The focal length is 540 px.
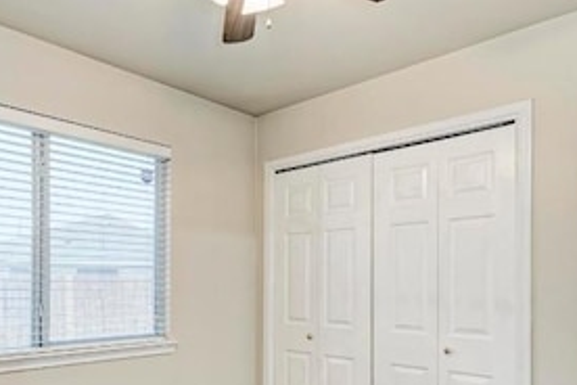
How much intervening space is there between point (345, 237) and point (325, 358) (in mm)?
768

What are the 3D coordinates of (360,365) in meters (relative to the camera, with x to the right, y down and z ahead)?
(0.41, 1.04, 3.14)

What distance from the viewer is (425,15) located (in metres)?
2.61

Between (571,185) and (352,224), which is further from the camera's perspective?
(352,224)

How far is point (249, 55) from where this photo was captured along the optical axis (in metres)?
2.92

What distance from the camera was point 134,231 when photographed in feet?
9.93

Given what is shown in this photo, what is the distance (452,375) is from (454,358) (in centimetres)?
9

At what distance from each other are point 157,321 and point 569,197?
7.20 feet

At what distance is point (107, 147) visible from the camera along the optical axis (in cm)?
292

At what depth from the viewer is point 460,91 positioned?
295 centimetres

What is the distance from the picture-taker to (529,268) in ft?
8.48

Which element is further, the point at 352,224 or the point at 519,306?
the point at 352,224

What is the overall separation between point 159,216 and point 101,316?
70 centimetres

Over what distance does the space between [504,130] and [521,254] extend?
60 centimetres

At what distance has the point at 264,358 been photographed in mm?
3583

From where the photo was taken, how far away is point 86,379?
2608mm

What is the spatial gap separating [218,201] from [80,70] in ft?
3.79

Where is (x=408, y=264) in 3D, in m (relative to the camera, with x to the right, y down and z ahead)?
(0.64, 0.42, 3.02)

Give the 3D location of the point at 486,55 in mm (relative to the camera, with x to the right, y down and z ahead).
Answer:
(929, -626, 2888)

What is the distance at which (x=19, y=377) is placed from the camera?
2.33m

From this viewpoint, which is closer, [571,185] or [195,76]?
[571,185]
